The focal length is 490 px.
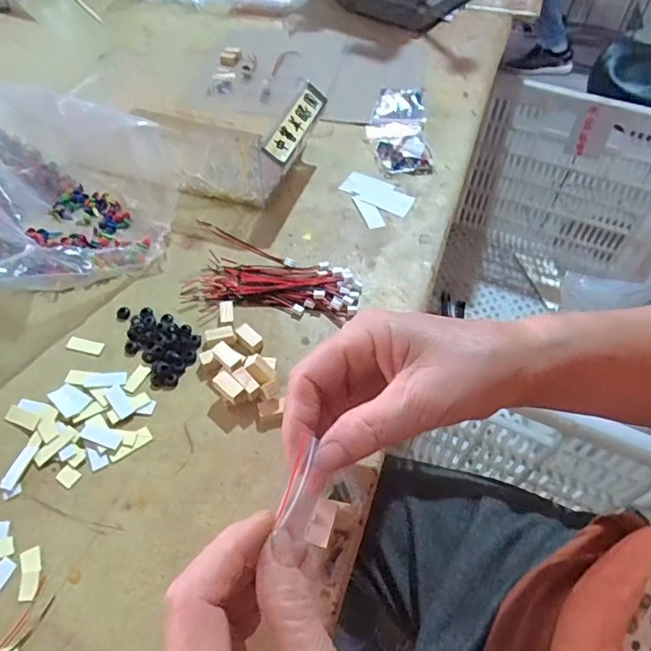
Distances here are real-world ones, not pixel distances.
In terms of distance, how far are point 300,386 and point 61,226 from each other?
0.336m

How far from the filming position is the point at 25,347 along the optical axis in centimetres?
37.0

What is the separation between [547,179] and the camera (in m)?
0.941

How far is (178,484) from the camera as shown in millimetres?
309

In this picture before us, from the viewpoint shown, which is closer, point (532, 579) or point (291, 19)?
point (532, 579)

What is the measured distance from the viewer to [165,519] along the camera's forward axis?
29.6 cm

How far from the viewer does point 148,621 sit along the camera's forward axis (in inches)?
10.42

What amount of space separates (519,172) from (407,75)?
41.4 cm

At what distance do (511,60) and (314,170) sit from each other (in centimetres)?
217.1

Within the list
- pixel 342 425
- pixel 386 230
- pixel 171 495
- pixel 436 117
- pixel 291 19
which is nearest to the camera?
pixel 342 425

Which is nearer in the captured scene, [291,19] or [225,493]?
[225,493]

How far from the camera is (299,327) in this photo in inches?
15.12

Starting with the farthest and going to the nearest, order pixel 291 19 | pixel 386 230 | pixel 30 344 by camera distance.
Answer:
pixel 291 19 → pixel 386 230 → pixel 30 344

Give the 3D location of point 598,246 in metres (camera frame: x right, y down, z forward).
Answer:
(0.536, -0.155, 0.966)

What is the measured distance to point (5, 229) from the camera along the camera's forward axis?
360mm

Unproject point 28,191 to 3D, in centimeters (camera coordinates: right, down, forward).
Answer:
(-23.7, -10.7, 39.3)

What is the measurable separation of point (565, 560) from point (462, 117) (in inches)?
18.18

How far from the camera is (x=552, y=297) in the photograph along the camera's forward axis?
3.140 feet

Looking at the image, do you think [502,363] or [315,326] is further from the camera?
[315,326]

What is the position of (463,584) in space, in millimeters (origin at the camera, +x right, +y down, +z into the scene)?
(121, 226, 430)

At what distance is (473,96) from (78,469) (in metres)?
0.569

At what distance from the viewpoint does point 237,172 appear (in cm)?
44.9

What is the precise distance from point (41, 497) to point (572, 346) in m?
0.319
